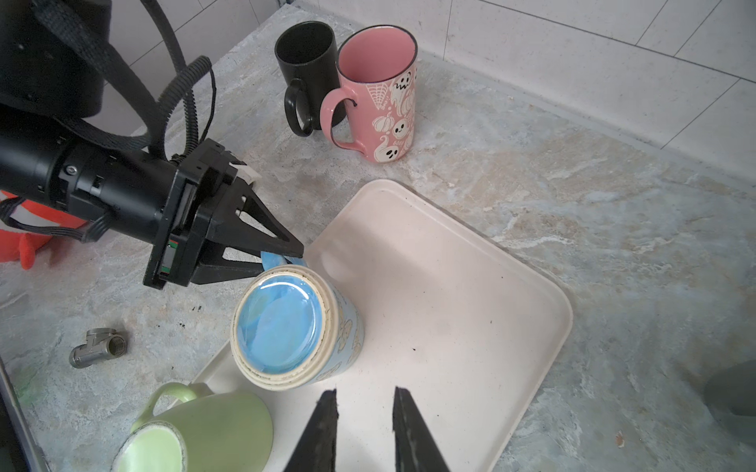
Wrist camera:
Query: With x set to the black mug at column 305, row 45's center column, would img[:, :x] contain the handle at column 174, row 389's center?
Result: yes
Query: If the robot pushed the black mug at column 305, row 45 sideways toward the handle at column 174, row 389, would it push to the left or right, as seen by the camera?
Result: left
